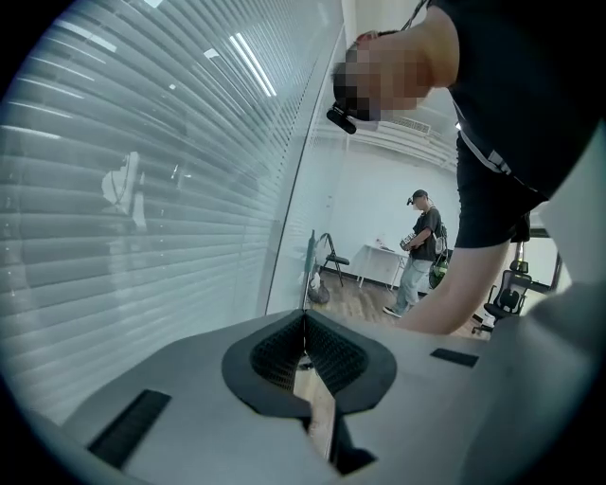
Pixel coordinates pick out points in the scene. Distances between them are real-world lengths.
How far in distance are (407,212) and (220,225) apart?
3.299 metres

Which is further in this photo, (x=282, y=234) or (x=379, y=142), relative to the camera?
(x=379, y=142)

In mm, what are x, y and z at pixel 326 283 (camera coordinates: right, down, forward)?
(369, 637, 2141)

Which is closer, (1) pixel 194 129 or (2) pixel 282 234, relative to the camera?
(1) pixel 194 129

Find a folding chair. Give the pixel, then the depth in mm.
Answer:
[331, 259], 2288 mm

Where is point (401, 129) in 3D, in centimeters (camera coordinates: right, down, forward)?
(183.2, -208.6, 189.8)

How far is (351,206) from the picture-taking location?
268.1 cm

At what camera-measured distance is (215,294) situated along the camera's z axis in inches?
10.65

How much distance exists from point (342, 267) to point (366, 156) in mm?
2398

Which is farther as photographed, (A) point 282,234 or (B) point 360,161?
(B) point 360,161

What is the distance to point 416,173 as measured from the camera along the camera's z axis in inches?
97.10

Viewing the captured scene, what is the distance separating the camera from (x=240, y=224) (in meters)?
0.303

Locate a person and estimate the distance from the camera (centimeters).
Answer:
(418, 249), 139.8 centimeters

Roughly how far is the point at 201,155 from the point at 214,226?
0.395 feet

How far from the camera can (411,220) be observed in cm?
250.9

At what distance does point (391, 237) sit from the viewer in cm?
258.2

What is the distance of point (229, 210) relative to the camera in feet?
0.845

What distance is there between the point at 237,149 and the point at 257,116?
91 mm

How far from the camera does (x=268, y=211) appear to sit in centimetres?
39.6
